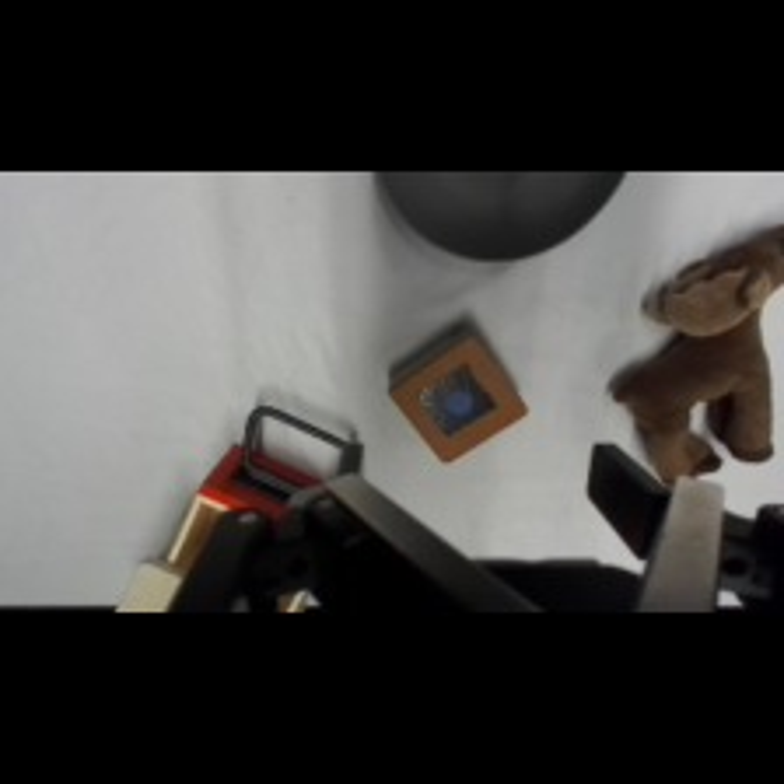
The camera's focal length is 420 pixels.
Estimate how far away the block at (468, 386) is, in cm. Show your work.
True size ≈ 8.5 cm
Endpoints: (414, 423), (498, 367)
Apparent size = sqrt((498 - 414)^2 + (423 - 367)^2) = 101 px
Depth = focal length * true size / apparent size = 420 * 8.5 / 101 = 35.3 cm
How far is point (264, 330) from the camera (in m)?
0.373
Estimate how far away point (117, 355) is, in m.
0.383
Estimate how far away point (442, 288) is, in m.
0.358
